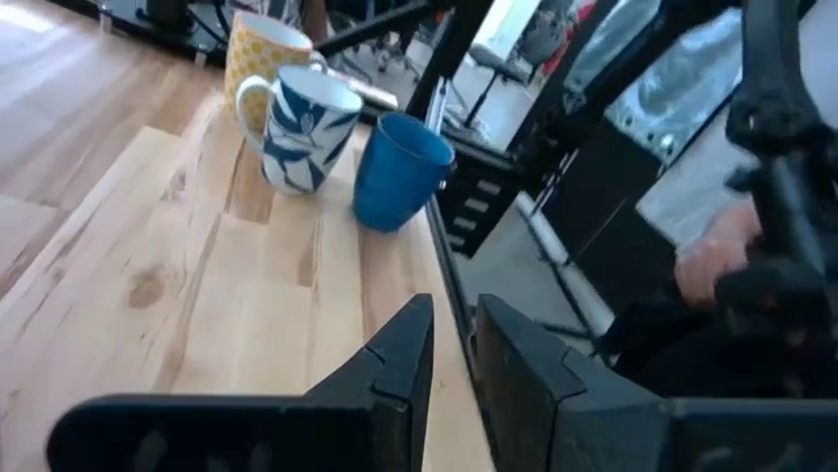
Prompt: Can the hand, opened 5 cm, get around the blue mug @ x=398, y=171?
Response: No

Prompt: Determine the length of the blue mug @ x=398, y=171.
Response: About 13 cm, I think.

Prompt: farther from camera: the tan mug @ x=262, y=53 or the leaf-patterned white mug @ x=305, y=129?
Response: The tan mug sits farther back.

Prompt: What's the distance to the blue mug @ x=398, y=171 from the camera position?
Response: 41 cm or so.

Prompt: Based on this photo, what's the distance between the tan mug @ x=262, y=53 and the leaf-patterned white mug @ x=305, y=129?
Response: Straight line: 13 cm.

